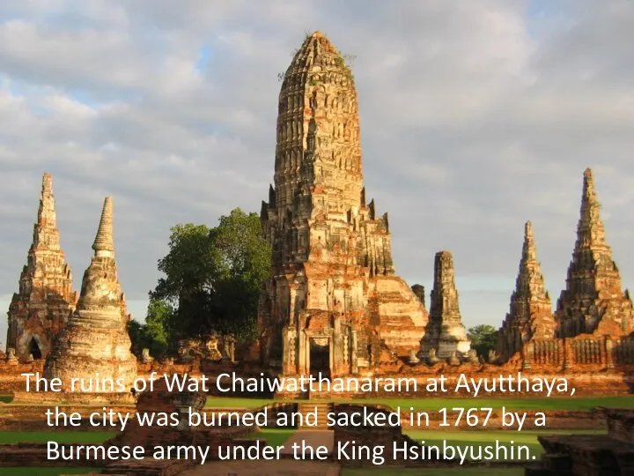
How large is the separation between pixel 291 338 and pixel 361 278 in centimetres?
694

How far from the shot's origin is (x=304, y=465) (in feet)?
45.5

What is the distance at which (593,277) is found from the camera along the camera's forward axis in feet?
163

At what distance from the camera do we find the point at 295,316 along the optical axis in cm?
3288

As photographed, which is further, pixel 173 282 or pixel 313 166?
pixel 173 282

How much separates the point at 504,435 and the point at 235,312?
29910 millimetres

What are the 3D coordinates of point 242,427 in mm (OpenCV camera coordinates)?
(-1738, 4411, 19656)

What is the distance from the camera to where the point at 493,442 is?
739 inches

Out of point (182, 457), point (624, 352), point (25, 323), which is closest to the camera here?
point (182, 457)

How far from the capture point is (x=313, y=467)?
13609mm

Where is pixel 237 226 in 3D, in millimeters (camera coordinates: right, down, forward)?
(-4856, -671, 51281)

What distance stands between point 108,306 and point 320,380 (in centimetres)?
812

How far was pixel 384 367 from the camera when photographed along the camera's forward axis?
33.6 meters

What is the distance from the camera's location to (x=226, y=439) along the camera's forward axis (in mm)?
15047

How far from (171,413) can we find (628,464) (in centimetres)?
827

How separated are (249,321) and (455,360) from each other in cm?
1742

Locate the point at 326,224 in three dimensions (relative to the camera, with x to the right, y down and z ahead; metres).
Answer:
(0.39, -0.58, 35.84)

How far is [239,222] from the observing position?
51.5 m

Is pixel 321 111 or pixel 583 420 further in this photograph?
pixel 321 111

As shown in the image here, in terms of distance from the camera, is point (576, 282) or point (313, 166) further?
point (576, 282)

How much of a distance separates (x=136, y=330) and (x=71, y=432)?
36.6m

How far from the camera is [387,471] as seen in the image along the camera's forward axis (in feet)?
45.7

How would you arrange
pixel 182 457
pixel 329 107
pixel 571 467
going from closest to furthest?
pixel 571 467
pixel 182 457
pixel 329 107
